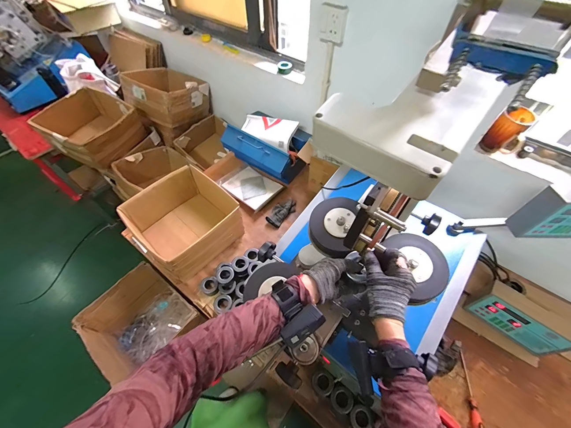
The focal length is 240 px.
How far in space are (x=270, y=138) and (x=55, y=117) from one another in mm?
1051

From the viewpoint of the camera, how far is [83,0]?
148.1 centimetres

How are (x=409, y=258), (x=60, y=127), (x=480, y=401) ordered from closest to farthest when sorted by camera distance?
(x=409, y=258) → (x=480, y=401) → (x=60, y=127)

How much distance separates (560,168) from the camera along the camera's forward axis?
705 mm

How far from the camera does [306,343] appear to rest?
51.0 centimetres

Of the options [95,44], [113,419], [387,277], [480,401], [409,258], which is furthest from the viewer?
[95,44]

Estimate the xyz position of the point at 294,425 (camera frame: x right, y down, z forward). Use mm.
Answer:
(43, 961, 1112)

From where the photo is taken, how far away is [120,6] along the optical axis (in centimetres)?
143.9

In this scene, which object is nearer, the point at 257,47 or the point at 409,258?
the point at 409,258

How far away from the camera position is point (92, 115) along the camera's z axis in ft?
4.257

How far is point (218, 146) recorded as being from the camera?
1.589m

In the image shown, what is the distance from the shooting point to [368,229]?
0.447 meters

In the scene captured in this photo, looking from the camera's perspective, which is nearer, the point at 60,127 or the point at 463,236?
the point at 463,236

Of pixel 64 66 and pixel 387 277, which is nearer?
pixel 387 277

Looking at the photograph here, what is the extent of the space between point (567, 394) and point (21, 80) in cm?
272.5

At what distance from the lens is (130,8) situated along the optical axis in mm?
1456

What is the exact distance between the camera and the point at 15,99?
1.397 m

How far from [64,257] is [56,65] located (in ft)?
4.036

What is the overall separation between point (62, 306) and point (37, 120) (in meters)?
1.036

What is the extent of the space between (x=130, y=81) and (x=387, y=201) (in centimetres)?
138.7

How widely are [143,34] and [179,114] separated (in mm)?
713

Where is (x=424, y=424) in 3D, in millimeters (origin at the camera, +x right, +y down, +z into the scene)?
(165, 250, 290)

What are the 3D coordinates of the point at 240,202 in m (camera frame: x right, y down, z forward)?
(-0.196, -0.051, 1.069)
